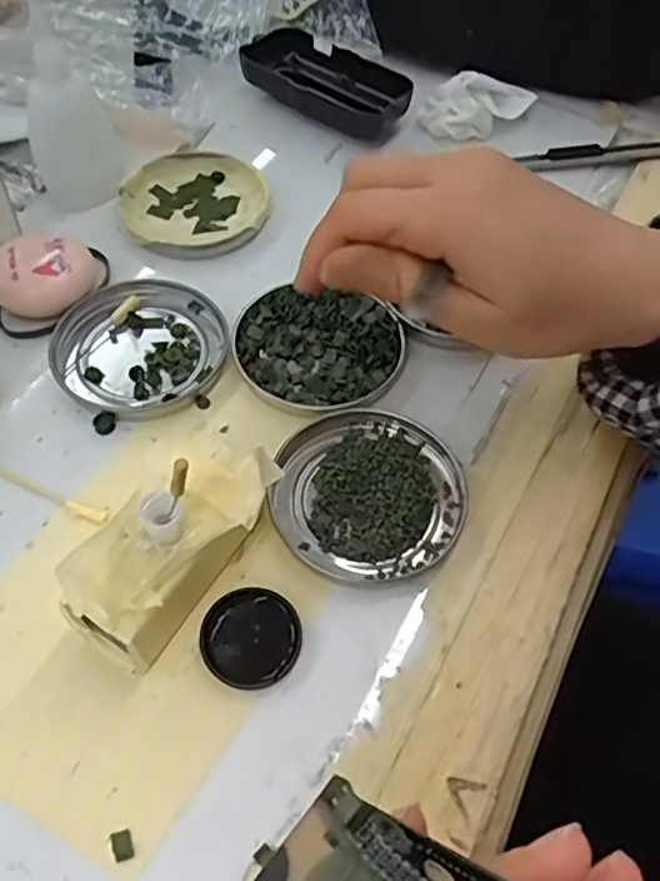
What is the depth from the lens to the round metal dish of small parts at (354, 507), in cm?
28.9
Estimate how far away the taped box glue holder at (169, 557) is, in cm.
25.4
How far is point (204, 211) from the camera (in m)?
0.382
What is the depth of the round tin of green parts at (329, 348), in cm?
33.0
